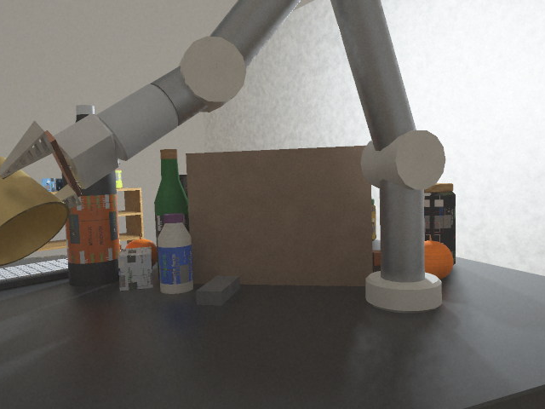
The box at (135, 268) and the spot at pixel (119, 181) sit about 222.2 cm from each other.
Between the bottle at (174, 256) and the spot at pixel (247, 271), the distance is 12.2 cm.
Checking the spot at pixel (307, 386) against the box at (135, 268), the one with less depth is the spot at pixel (307, 386).
The distance from the camera to the bottle at (174, 256) is 66.0 cm.
Seen from the camera, the spot at pixel (119, 181) lies at a depth of 276.2 cm.
The range offset of the spot at pixel (45, 279) beyond the spot at pixel (501, 330) is 29.2 cm.
The scene depth at the spot at pixel (275, 278) is 69.7 cm.
The spot at pixel (327, 331) is at a depth of 48.5 cm.
